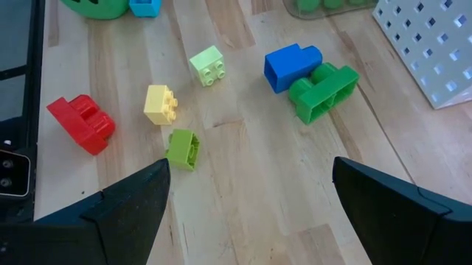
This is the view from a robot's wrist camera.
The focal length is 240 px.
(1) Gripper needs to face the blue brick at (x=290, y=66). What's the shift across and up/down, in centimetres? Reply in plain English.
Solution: Pointing the fingers straight at the blue brick at (x=290, y=66) calls for a shift of 4.6 centimeters to the right and 3.1 centimeters up.
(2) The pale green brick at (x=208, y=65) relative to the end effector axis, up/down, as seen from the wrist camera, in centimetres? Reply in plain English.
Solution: Looking through the wrist camera, the vertical separation between the gripper's forward line and the pale green brick at (x=208, y=65) is 3.1 centimeters up.
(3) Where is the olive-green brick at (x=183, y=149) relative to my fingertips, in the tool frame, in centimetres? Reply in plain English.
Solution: In the gripper frame, the offset from the fingertips to the olive-green brick at (x=183, y=149) is 5.8 centimeters to the left, 3.7 centimeters down and 10.4 centimeters forward.
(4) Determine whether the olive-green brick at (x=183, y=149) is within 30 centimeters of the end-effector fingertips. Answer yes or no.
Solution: Yes.
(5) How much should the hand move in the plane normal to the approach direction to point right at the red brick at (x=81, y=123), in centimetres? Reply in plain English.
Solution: Aligning the claw with the red brick at (x=81, y=123) in the gripper's own frame takes 16.5 centimeters to the left and 2.1 centimeters down.
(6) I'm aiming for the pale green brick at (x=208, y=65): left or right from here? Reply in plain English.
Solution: For alignment with the pale green brick at (x=208, y=65), the direction of travel is left.
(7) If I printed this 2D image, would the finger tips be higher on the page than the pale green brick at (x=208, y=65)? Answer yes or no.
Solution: No.
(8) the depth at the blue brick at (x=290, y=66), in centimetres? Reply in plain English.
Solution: The blue brick at (x=290, y=66) sits 24.5 centimeters from the camera.
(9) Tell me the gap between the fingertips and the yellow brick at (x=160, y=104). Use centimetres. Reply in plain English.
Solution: From the fingertips, the distance to the yellow brick at (x=160, y=104) comes to 16.2 centimeters.
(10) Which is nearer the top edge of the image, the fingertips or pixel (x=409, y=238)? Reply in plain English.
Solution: The fingertips are nearer the top of the image than pixel (x=409, y=238).
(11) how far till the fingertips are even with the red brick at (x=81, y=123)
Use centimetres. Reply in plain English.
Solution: Depth-wise, along the approach, the red brick at (x=81, y=123) lies in front of the fingers by 13.0 centimeters.
